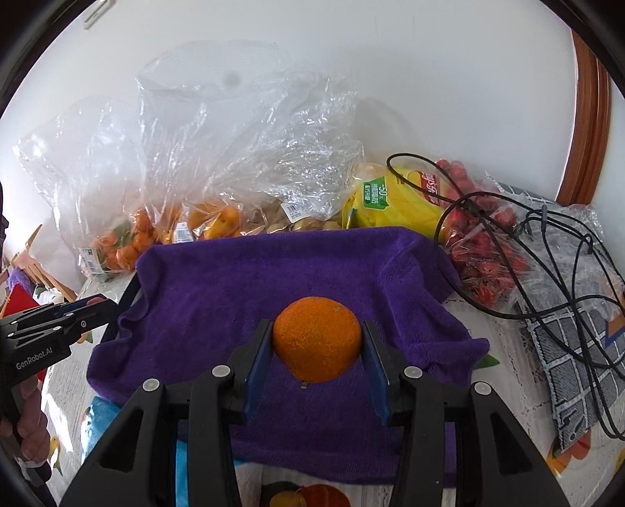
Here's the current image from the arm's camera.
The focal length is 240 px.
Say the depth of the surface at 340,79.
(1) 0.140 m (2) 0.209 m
(2)
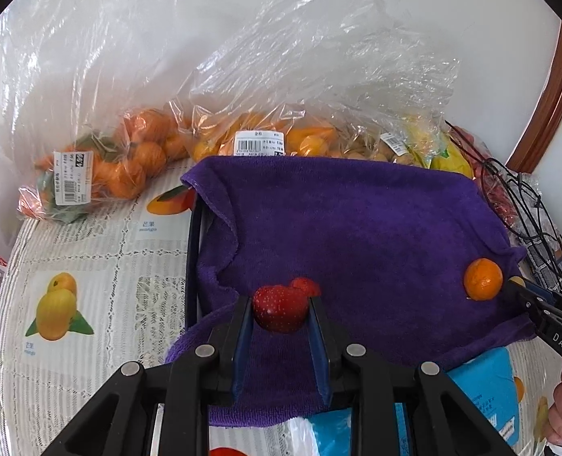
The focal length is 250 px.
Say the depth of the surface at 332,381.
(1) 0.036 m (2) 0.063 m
(2)
